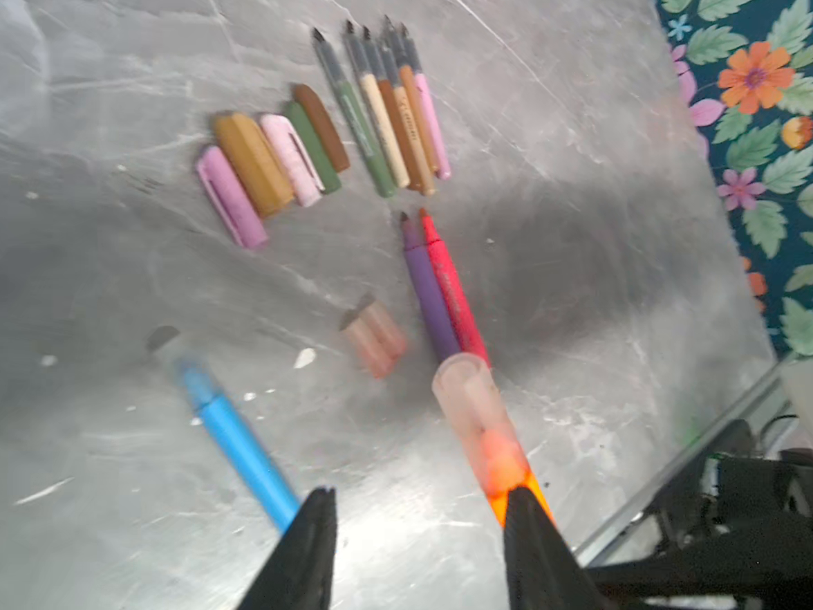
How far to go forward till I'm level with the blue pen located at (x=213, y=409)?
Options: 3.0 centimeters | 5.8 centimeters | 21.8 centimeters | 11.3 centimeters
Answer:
11.3 centimeters
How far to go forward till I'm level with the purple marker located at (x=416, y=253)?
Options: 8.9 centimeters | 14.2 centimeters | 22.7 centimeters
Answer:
22.7 centimeters
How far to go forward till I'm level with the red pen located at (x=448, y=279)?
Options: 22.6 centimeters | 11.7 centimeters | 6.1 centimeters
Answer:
22.6 centimeters
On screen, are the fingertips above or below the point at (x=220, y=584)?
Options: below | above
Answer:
above
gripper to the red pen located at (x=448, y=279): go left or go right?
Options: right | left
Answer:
right
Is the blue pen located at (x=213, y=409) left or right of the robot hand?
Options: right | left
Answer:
left
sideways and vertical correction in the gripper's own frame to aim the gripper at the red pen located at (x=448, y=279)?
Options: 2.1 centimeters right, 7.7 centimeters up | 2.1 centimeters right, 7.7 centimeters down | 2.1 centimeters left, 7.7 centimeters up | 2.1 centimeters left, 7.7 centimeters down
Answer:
2.1 centimeters right, 7.7 centimeters down
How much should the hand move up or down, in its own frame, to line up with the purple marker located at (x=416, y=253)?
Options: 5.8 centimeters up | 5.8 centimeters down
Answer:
5.8 centimeters down
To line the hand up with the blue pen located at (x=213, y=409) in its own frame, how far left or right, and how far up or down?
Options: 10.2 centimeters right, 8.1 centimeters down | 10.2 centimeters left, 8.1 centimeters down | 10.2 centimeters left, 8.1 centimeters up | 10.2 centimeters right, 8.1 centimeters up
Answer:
10.2 centimeters left, 8.1 centimeters down
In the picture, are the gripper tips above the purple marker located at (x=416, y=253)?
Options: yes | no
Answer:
no
